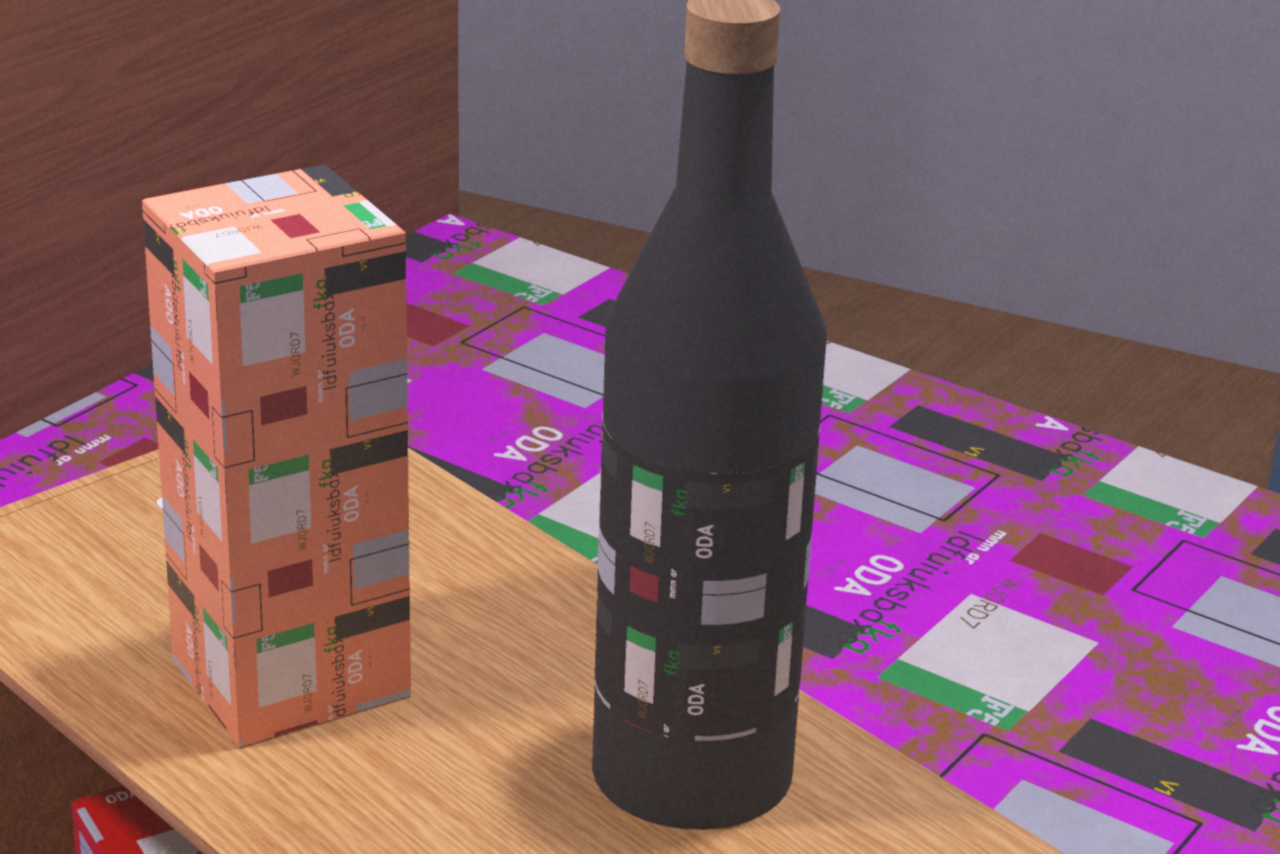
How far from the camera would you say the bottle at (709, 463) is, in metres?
0.86 m

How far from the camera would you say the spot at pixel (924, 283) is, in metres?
3.98 m

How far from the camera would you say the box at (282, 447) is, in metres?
0.91 m

